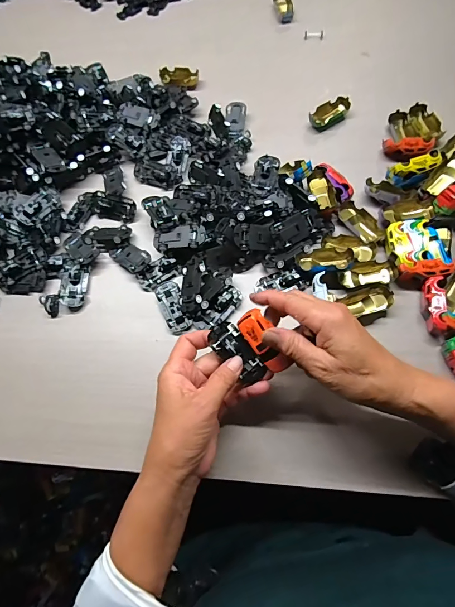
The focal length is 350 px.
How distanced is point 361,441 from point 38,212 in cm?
47.3

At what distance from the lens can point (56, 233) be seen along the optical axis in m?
0.451

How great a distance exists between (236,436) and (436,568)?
7.35 inches

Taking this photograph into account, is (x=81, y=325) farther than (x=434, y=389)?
Yes

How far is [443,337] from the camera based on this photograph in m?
0.380

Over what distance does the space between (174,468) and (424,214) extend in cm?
41.2

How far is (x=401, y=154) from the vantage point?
47.9 centimetres

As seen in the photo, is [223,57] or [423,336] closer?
[423,336]

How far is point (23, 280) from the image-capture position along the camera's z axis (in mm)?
433

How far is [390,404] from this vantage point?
27.2 cm

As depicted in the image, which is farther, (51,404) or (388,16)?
(388,16)

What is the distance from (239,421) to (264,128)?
42.9cm

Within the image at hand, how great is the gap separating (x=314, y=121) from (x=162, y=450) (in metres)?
0.484

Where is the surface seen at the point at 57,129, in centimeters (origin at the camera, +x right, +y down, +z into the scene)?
(-23.3, -23.8, 47.4)

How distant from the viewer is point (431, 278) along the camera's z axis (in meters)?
0.387

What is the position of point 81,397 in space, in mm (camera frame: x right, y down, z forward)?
(-165, 106, 390)

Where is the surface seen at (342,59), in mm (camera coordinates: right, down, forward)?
(189, -401, 568)

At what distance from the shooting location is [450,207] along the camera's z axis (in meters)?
0.405

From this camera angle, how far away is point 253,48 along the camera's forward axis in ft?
1.984

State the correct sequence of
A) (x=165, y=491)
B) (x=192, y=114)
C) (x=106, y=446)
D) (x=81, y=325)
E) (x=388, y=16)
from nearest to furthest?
(x=165, y=491), (x=106, y=446), (x=81, y=325), (x=192, y=114), (x=388, y=16)

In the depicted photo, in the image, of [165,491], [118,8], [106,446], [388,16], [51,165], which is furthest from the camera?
[118,8]

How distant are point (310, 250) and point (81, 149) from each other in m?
0.351

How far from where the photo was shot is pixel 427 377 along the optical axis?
0.284 m
